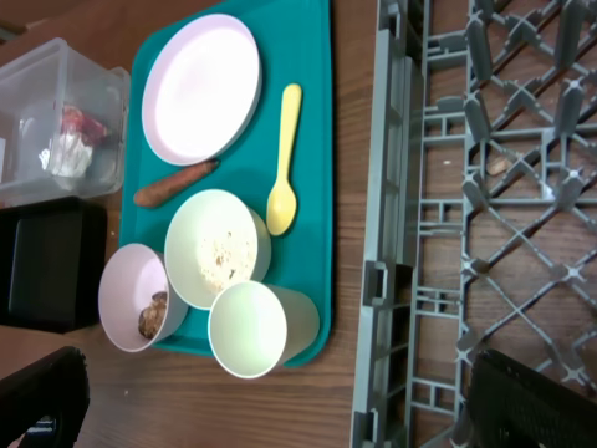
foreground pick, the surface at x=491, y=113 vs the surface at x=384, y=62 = The surface at x=384, y=62
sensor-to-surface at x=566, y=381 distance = 283 mm
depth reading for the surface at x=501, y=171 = 319 mm
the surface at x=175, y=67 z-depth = 512 mm
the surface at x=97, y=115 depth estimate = 533 mm
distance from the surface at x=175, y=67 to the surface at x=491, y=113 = 380 mm
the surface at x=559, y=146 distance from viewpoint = 300 mm
